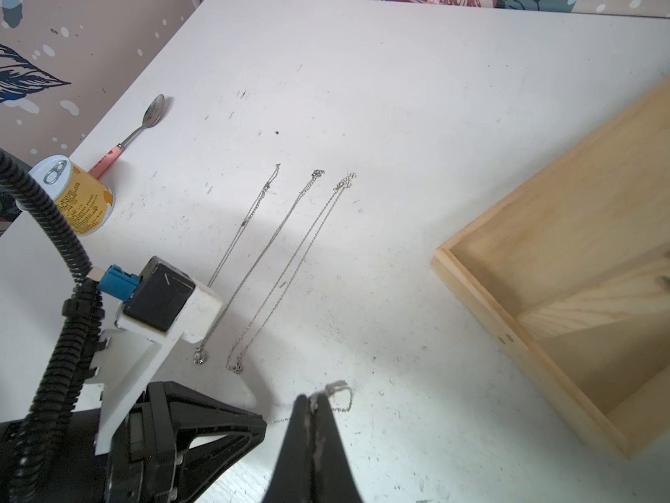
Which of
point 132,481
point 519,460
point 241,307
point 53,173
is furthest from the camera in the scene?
point 53,173

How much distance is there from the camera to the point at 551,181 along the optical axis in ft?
0.855

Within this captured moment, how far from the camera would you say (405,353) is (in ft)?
0.791

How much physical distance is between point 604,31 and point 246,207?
43.8 centimetres

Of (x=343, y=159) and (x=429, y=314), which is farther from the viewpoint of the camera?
(x=343, y=159)

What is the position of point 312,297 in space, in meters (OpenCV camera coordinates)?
(-0.023, 0.041, 0.270)

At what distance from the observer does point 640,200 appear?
10.17 inches

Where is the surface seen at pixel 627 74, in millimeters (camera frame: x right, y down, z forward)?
(294, -167, 310)

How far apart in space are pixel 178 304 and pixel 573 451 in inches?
10.67

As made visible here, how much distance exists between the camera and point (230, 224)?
12.46 inches

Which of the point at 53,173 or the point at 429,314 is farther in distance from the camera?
the point at 53,173

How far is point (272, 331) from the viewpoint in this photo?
0.864 feet

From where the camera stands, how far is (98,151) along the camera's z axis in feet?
1.328

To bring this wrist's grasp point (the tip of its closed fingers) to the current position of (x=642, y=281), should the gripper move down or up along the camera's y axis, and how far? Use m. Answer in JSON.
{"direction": "up", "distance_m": 0.040}

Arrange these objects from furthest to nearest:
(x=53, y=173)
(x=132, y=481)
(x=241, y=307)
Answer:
(x=53, y=173), (x=241, y=307), (x=132, y=481)

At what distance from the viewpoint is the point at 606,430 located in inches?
6.96

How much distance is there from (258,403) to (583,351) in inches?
10.06

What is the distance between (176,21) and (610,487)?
33.31 inches

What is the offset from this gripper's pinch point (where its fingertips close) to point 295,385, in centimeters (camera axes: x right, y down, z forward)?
(-2.8, 5.8, 14.8)

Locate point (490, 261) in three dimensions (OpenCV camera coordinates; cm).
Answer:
(13.4, 0.8, 25.8)

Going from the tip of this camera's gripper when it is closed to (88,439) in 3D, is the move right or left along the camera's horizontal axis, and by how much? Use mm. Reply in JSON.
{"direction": "left", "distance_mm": 123}

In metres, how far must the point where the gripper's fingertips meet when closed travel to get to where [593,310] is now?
0.135

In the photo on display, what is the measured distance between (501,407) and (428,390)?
0.165 ft

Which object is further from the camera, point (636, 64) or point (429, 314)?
point (636, 64)

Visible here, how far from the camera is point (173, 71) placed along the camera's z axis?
450mm

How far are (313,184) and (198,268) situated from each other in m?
0.155

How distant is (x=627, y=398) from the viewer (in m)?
0.209
